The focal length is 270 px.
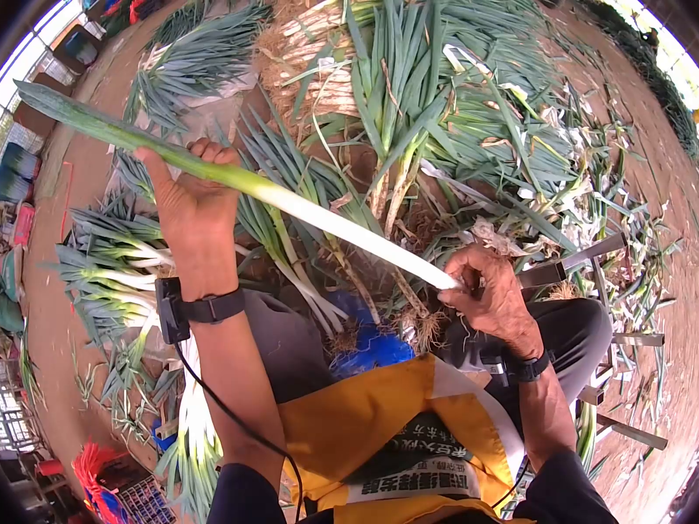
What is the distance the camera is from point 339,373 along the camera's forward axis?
730 mm

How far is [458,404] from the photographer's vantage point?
358 millimetres

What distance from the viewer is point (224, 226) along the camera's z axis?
8.98 inches

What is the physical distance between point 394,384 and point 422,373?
0.061 m

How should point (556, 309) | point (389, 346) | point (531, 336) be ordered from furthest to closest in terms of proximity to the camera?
point (389, 346)
point (556, 309)
point (531, 336)

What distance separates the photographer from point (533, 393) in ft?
0.862

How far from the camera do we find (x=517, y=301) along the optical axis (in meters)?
0.274

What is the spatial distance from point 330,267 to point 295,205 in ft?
1.746

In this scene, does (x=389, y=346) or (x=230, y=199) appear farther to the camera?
(x=389, y=346)

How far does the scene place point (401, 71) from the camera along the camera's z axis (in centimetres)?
60.0

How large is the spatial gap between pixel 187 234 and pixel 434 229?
0.717m

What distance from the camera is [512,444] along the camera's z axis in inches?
11.45

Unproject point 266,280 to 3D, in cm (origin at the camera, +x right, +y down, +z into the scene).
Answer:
(-25.8, 5.8, 81.4)

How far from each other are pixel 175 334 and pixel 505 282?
0.367 metres

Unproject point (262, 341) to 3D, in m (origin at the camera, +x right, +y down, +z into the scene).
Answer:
(-0.100, 0.092, 0.291)

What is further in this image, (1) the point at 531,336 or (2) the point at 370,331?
(2) the point at 370,331

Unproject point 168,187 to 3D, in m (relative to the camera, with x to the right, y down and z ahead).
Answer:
(-0.166, -0.068, 0.200)

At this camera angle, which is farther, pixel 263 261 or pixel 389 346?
pixel 263 261

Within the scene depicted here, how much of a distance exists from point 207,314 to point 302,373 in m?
0.146

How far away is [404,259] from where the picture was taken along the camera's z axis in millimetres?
309

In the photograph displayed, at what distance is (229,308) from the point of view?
9.32 inches

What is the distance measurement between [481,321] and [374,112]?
0.640m

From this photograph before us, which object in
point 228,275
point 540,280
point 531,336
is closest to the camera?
point 228,275
